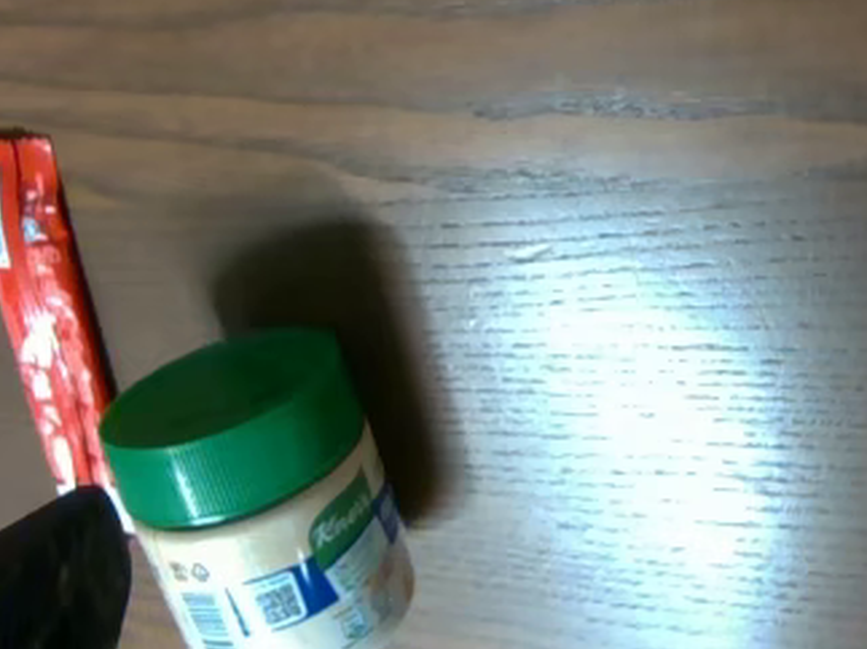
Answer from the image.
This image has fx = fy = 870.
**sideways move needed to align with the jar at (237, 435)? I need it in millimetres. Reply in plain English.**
The sideways correction needed to align the end effector with the jar at (237, 435) is 75 millimetres left.

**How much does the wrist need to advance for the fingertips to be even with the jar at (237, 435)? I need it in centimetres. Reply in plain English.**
The remaining forward travel before the fingers are even with the jar at (237, 435) is 9.9 centimetres.

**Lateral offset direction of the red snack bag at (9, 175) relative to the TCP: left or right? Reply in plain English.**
Relative to the gripper, the red snack bag at (9, 175) is on the left.

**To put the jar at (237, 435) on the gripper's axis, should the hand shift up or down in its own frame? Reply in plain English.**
To aim directly at the jar at (237, 435), the end effector must shift, in its own frame, down.

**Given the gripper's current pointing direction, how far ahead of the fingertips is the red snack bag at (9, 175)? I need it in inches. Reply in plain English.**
Projected onto the approach axis, the distance from the fingertips to the red snack bag at (9, 175) comes to 7.0 inches.

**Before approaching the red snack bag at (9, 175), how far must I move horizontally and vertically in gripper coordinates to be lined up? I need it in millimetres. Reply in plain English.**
The sideways and vertical offset from the gripper's axis to the red snack bag at (9, 175) is 166 millimetres left and 25 millimetres down.

